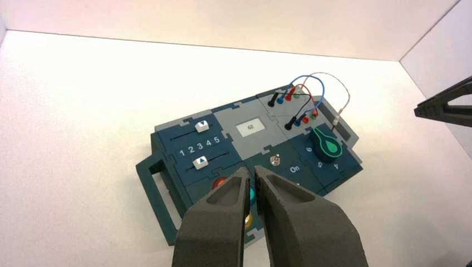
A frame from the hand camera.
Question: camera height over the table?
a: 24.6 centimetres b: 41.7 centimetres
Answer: b

